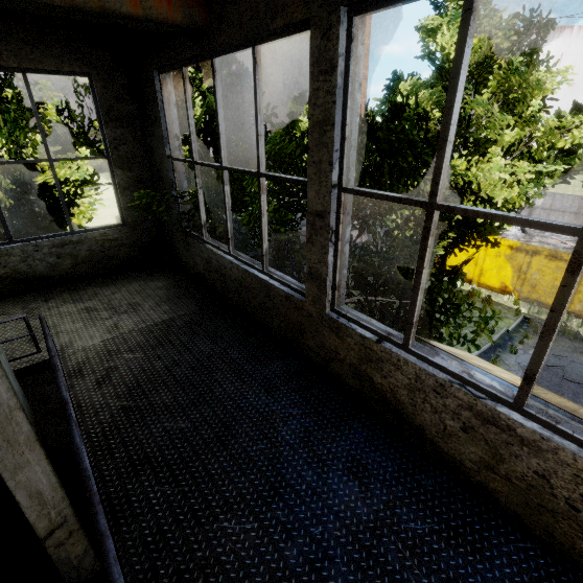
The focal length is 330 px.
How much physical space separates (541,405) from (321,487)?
6.02 ft

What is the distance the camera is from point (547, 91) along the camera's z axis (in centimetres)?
725

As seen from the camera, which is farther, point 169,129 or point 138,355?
point 169,129

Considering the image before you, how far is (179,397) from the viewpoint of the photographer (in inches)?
150

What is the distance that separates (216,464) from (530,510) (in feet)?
8.24

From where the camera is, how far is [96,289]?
6.29 metres

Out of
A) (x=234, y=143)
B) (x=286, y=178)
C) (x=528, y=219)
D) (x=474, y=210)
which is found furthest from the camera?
(x=234, y=143)

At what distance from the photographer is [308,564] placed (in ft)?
7.72

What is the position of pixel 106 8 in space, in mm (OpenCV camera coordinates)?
(-1790, -2729, 3229)

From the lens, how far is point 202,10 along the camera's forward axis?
3740 mm

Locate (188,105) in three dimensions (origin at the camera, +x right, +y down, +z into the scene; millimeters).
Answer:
(-1520, -2756, 4940)

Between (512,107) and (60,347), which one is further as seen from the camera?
(512,107)

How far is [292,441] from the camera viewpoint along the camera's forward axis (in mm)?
3271

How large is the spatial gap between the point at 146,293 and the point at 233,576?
4.89 metres

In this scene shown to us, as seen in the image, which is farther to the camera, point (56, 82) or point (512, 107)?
point (56, 82)

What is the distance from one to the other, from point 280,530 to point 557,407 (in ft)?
7.43

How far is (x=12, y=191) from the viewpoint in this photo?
9.83 metres

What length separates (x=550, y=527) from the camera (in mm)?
2378

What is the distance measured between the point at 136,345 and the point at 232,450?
2353 mm

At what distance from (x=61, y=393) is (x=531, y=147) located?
11.5m

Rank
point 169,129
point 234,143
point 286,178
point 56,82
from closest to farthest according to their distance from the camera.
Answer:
point 286,178
point 169,129
point 234,143
point 56,82

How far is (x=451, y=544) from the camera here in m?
2.47

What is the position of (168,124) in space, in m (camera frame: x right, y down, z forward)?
(-2.09, -2.84, 5.70)
